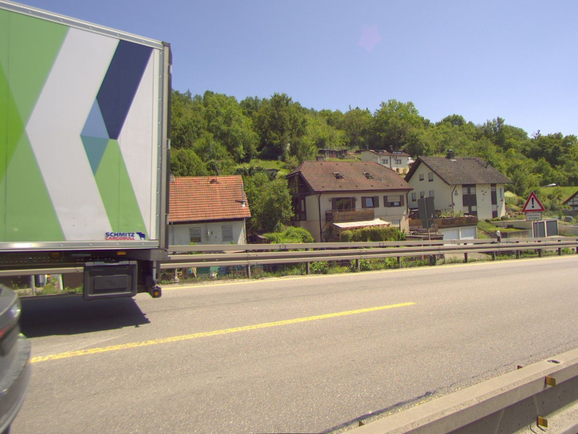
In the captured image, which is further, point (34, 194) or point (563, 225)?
point (563, 225)

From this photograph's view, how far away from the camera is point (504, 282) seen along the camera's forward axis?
8.75 m

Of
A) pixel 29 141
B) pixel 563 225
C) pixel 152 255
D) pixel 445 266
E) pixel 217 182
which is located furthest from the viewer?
pixel 563 225

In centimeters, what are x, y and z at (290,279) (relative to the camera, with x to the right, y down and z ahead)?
(5, 157, 938)

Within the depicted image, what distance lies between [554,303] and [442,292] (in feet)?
6.46

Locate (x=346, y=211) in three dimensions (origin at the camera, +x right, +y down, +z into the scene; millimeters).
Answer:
(5977, -538, 36656)

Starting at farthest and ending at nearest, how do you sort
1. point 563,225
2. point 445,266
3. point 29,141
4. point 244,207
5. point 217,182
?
point 563,225 > point 244,207 > point 445,266 > point 217,182 > point 29,141

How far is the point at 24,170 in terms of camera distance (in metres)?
4.38

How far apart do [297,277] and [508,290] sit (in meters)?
4.94

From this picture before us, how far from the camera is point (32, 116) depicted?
4.39m

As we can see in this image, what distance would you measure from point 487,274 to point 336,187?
90.9 ft

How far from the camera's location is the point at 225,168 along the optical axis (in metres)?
5.60

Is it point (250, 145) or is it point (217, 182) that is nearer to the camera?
point (217, 182)

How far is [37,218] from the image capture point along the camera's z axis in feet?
14.5

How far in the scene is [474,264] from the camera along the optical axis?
42.1 feet

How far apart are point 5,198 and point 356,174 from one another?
3890 cm

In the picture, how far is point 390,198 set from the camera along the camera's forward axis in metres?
40.9

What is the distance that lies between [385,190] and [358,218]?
19.2ft

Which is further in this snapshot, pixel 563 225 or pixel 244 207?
pixel 563 225

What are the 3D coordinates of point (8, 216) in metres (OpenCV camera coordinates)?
(-3.34, -0.01, 4.30)

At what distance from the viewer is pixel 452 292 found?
7.64 m

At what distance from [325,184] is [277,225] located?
672 centimetres

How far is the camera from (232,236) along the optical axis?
35094 mm
